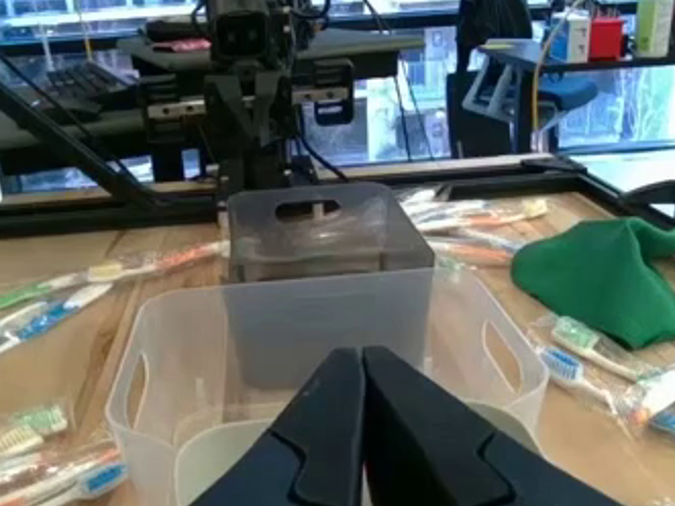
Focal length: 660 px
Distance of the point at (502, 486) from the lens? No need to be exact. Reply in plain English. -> Relative to the camera, the point at (502, 486) sits at a depth of 6 centimeters.
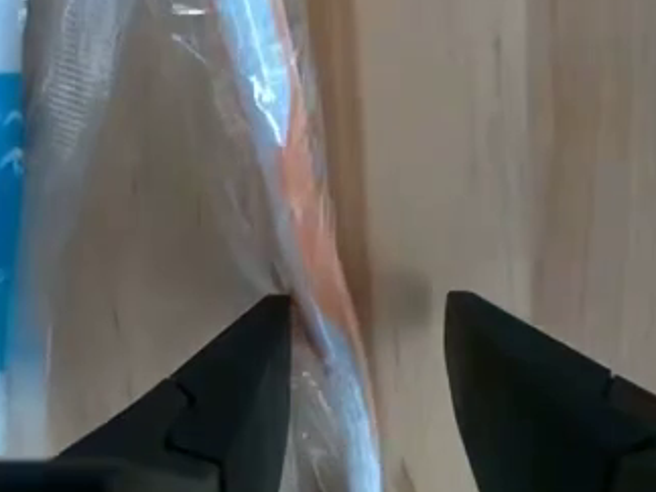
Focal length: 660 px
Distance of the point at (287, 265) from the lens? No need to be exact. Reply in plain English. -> Relative to the camera, the point at (287, 265) sits at a depth of 10 centimeters.
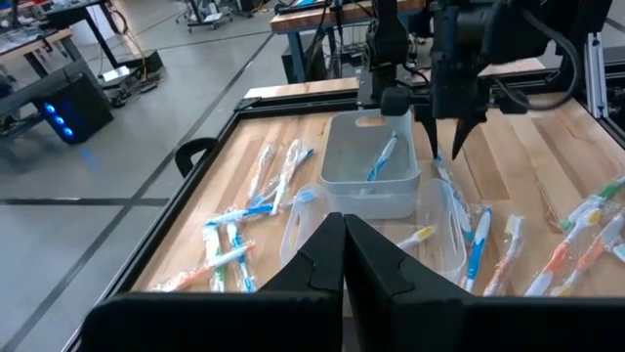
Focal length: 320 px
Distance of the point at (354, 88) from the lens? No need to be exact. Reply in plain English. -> Relative to the camera, the point at (354, 88) sits at a depth of 87 centimeters.
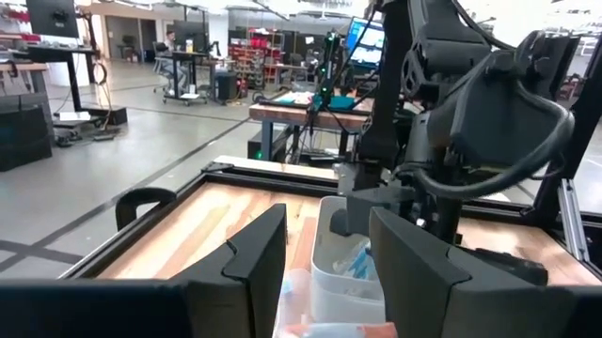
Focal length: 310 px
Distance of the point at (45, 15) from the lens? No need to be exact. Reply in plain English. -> Relative to the camera, the point at (45, 15) sits at a depth of 346 centimeters.
